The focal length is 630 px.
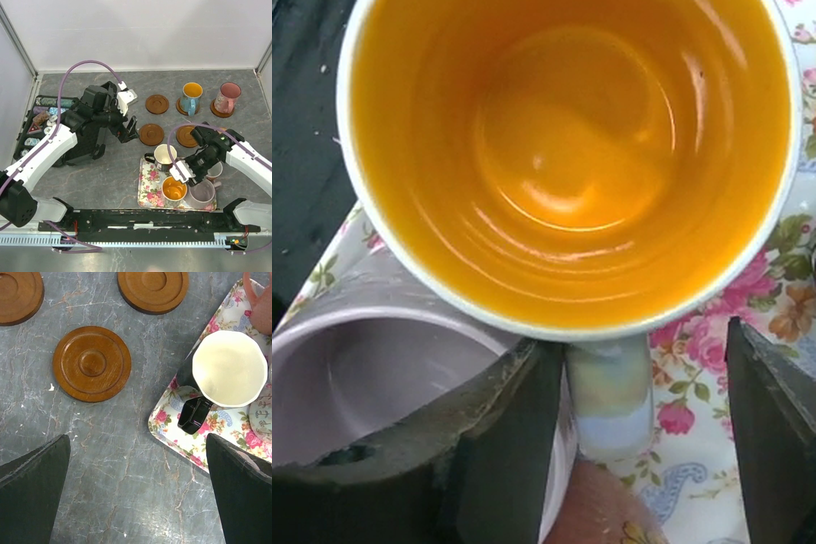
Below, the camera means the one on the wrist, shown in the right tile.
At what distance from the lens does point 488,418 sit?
9.0cm

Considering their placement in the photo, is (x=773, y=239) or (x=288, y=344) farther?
(x=773, y=239)

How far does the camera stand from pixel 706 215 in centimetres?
13.9

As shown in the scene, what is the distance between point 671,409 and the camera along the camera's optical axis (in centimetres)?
25.6

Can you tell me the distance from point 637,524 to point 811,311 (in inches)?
4.37

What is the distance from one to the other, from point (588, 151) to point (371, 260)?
4.28 inches

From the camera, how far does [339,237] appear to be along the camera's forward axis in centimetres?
23.8

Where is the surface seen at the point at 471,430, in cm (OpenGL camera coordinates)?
(-0.9, -2.1, -8.5)

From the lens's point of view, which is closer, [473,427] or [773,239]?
[473,427]

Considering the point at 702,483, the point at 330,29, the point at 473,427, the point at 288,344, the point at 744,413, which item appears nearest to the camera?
the point at 473,427

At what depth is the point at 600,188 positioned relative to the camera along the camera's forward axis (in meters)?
0.159

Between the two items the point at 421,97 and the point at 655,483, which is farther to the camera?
the point at 655,483

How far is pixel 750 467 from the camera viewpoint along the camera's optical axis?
0.366ft

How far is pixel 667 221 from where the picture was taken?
148 millimetres

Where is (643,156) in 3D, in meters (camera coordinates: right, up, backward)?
(0.026, 0.029, -0.156)

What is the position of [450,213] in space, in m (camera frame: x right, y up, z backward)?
(-0.020, 0.013, -0.144)

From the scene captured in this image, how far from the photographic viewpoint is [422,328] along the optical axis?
0.810 feet

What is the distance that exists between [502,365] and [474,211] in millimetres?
47

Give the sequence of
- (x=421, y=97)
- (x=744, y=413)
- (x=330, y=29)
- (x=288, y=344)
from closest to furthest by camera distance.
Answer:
(x=744, y=413)
(x=421, y=97)
(x=288, y=344)
(x=330, y=29)

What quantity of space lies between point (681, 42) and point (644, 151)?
0.029 metres

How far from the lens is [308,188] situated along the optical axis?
246mm

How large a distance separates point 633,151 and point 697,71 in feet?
0.087

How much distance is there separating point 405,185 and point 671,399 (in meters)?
0.162
